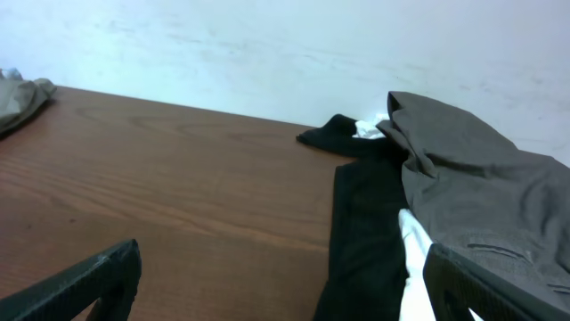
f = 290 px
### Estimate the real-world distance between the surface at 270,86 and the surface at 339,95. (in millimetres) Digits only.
143

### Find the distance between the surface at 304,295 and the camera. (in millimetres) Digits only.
275

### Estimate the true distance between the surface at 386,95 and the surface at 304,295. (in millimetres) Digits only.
435

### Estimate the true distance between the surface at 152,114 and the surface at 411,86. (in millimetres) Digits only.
517

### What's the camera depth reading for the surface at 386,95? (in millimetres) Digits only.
573

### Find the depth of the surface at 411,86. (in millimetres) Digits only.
559

